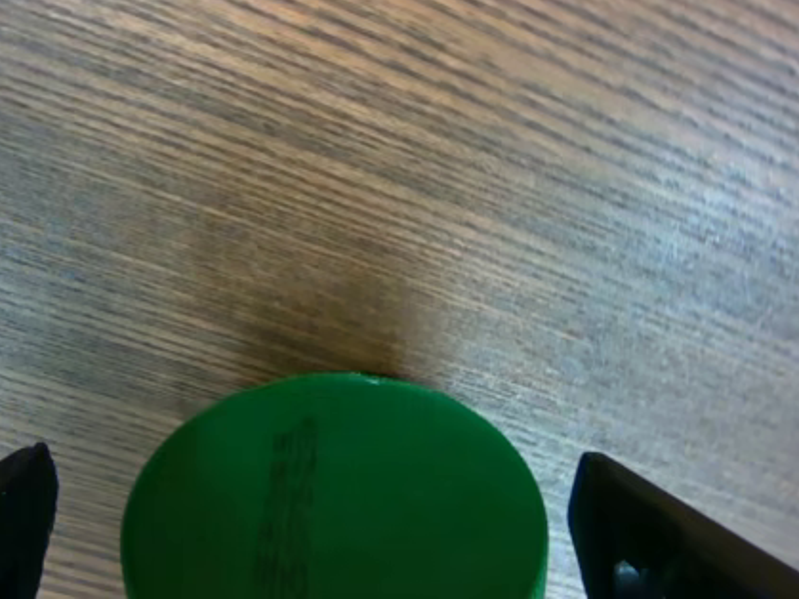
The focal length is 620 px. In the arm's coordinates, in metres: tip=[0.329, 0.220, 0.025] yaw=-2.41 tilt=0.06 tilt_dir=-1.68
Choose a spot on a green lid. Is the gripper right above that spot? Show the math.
Green lid: at (338, 491)
Where the gripper would land: (311, 481)
Gap right in the picture: about 0.004 m
Gap up in the picture: about -0.003 m
Picture right, in the arm's axes = (cos(yaw), sin(yaw)) = (cos(-2.41), sin(-2.41)) = (-0.744, -0.668)
Picture up, in the arm's axes = (-sin(yaw), cos(yaw)) = (0.668, -0.744)
Move = gap right * picture right + gap up * picture up = 0.004 * (-0.744, -0.668) + (-0.003) * (0.668, -0.744) = (-0.005, 0.000) m
Target = tip + move = (0.329, 0.220) + (-0.005, 0.000) = (0.324, 0.220) m
Distance to move = sqrt((-0.005)^2 + 0.000^2) = 0.005 m
Lined up (within 0.02 m)? 0.005 < 0.02, so yes
